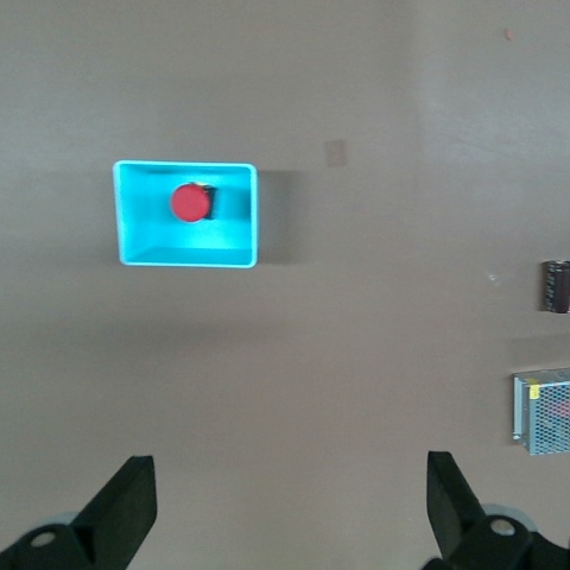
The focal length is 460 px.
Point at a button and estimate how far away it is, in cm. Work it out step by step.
Location: (187, 202)
Edges: (171, 205), (210, 200)
Span in the image = √((210 - 171)² + (205 - 200)²) = 39 px
True span ≈ 4.0 cm
Distance = focal length × true span / span in the image = 460 × 4.0 / 39 = 47.2 cm
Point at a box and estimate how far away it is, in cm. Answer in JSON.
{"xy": [138, 221], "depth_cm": 51.9}
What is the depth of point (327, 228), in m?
0.554
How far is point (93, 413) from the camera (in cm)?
60.5
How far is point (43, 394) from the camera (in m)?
0.598
